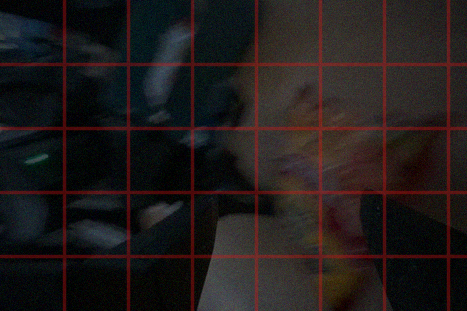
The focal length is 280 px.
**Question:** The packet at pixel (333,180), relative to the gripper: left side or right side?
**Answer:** right

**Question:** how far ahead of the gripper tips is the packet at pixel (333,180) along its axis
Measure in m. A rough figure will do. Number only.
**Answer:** 0.06

